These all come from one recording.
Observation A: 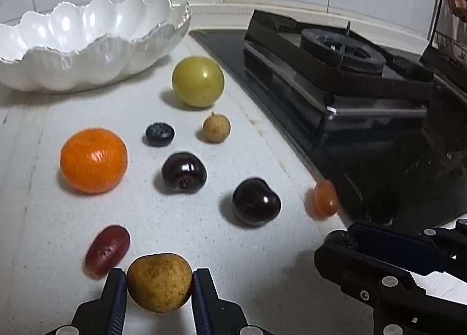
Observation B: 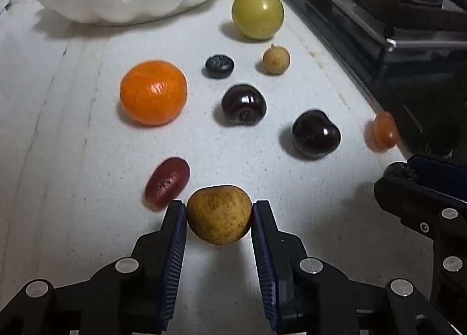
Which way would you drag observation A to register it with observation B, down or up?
Up.
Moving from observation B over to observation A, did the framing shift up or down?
Up.
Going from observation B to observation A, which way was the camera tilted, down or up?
Up.
